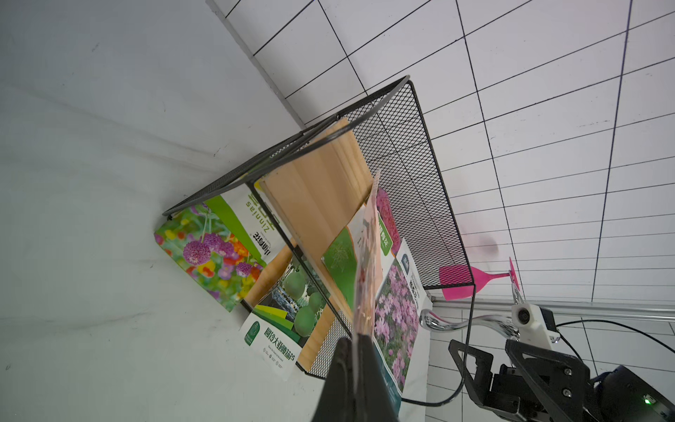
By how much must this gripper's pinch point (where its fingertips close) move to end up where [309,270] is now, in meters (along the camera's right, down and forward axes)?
(-0.029, 0.000, 0.116)

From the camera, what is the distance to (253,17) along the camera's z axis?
374mm

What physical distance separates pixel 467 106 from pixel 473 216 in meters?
0.27

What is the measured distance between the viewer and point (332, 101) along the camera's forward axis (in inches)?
17.69

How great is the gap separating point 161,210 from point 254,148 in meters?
0.16

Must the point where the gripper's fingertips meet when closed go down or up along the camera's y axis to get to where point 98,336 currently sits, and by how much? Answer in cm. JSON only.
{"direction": "down", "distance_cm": 5.5}

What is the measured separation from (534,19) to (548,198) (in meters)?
0.32

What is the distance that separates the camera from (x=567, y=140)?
39.7 centimetres

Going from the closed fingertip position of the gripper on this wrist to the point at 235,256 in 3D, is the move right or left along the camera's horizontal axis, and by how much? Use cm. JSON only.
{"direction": "left", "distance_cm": 13.3}

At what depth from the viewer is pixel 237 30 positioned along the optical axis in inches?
15.45

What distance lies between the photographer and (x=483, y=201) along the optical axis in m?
0.53

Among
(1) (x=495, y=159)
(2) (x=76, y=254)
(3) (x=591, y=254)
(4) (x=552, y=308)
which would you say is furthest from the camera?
(4) (x=552, y=308)

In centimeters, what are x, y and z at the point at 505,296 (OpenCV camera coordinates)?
(54.9, 27.3, 79.1)

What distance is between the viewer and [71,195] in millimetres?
207

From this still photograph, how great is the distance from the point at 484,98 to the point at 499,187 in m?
0.19

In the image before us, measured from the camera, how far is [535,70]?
0.34m

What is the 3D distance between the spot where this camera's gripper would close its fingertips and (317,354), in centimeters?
36.6

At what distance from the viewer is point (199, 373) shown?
26.9cm

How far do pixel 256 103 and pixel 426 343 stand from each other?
2.896 feet

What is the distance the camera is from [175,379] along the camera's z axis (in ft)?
0.82

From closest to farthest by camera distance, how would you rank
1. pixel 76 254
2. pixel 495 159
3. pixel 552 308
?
pixel 76 254 → pixel 495 159 → pixel 552 308

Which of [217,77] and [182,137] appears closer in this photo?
[182,137]

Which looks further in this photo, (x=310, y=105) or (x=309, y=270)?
(x=310, y=105)

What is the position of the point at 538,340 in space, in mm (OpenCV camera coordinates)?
(241, 150, 289)

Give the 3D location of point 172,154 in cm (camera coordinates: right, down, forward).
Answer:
(-19.9, -6.1, 27.6)

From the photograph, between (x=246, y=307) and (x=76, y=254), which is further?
(x=246, y=307)

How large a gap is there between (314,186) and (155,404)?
257 mm
